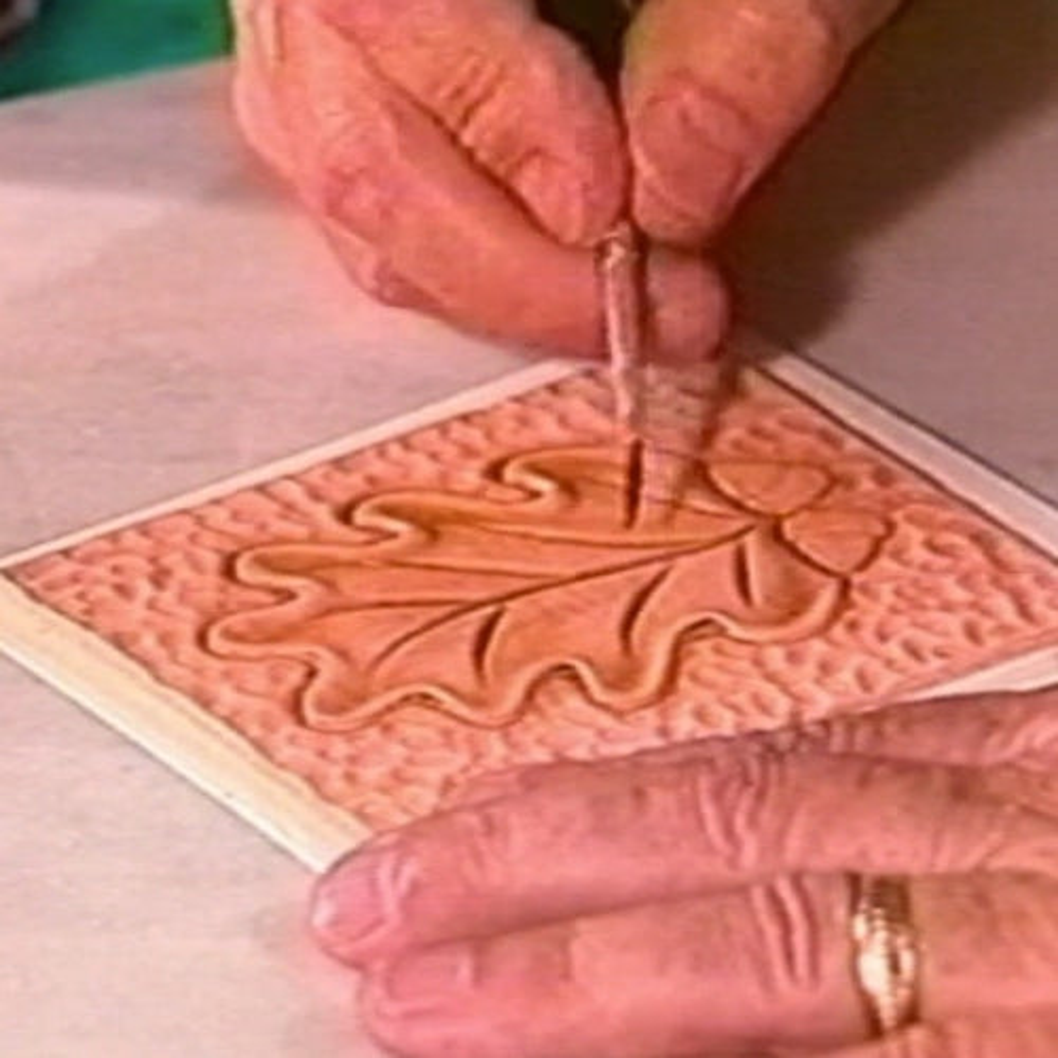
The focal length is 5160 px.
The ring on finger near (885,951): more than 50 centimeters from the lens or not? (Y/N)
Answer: Y
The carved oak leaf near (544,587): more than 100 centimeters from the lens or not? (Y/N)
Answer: N
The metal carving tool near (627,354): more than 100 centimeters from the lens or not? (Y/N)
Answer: N
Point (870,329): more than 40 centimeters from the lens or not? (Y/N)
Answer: Y
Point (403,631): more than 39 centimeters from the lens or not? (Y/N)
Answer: Y
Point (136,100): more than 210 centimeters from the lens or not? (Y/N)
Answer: N
